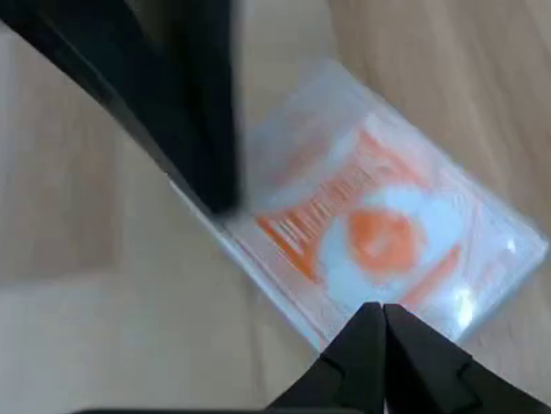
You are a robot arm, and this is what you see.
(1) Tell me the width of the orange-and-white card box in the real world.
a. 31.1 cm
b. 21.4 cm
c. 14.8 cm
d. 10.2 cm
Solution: d. 10.2 cm
